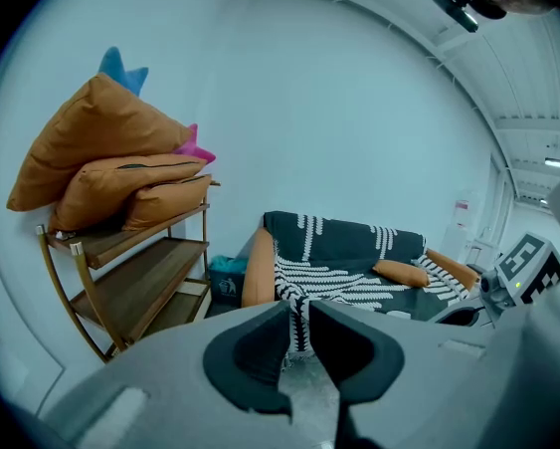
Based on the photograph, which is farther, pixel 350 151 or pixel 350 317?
pixel 350 151

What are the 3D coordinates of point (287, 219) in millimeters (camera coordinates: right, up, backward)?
(51, 33, -969)

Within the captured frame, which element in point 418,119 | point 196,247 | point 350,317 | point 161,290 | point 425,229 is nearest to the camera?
point 350,317

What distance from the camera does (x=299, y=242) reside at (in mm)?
967

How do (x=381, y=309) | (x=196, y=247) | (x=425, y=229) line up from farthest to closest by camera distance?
1. (x=425, y=229)
2. (x=196, y=247)
3. (x=381, y=309)

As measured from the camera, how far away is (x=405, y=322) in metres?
0.051

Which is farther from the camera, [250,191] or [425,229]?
[425,229]

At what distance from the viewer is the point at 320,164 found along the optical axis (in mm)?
955

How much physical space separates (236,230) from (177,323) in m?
0.669

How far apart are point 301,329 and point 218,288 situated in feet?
2.199

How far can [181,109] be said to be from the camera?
0.643 m

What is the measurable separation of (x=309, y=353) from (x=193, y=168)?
821mm

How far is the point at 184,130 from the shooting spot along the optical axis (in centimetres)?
47.4

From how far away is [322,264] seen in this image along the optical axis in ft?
3.065

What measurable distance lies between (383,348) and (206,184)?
710mm

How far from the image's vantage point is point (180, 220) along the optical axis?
1.672 feet

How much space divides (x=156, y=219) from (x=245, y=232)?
2.153 ft

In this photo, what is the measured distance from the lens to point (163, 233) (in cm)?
78.6

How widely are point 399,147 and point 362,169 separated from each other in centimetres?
44.7

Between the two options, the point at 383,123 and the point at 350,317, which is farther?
the point at 383,123

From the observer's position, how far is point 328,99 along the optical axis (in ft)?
2.770

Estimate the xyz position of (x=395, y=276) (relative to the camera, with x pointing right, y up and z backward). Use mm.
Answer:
(713, -324, -748)

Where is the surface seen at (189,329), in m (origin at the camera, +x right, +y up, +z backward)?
(-0.050, -0.055, -0.065)
